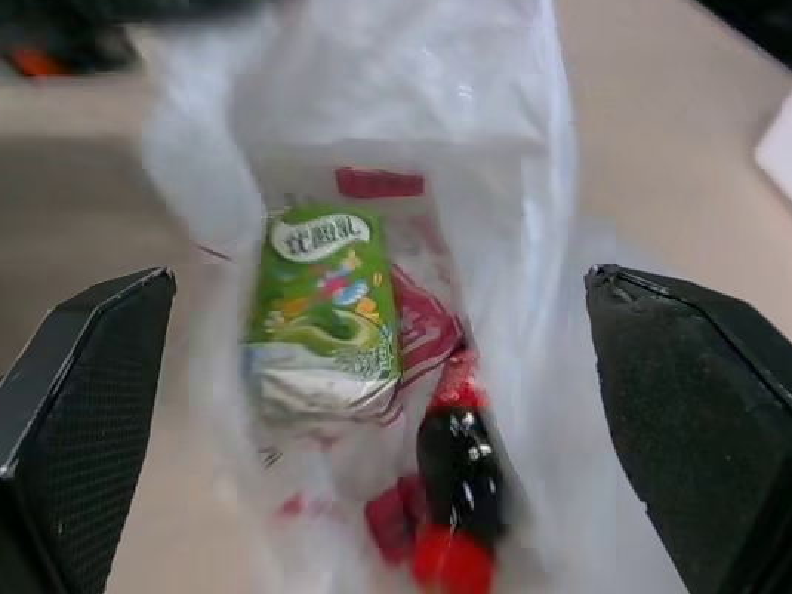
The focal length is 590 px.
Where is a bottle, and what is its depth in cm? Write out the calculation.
Position in the image: (452, 562)
Endpoints: (421, 471), (501, 474)
Apparent size = √((501 − 421)² + (474 − 471)²) = 80 px
Physical size ≈ 2.8 cm
Distance = focal length × physical size ÷ apparent size = 590 × 2.8 ÷ 80 = 20.6 cm
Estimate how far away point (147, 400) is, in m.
0.087
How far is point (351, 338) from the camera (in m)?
0.242
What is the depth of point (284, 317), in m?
0.247
